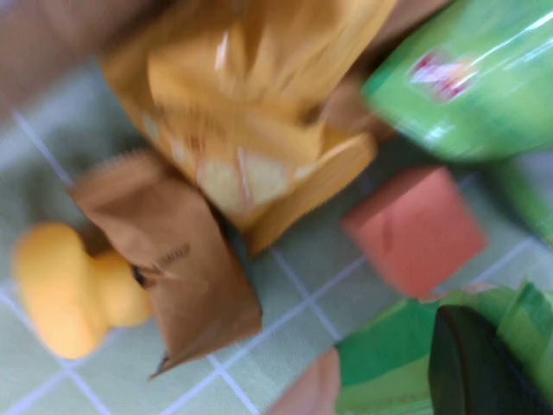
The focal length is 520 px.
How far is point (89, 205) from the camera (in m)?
0.19
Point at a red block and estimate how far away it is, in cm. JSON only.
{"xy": [415, 228], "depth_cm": 20.7}
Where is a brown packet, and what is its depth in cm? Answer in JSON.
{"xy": [174, 260], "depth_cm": 19.1}
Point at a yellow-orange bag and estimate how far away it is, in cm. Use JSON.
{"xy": [251, 130], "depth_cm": 18.0}
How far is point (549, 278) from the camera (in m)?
0.26
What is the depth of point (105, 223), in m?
0.19
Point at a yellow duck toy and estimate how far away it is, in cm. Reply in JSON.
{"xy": [60, 286], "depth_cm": 18.7}
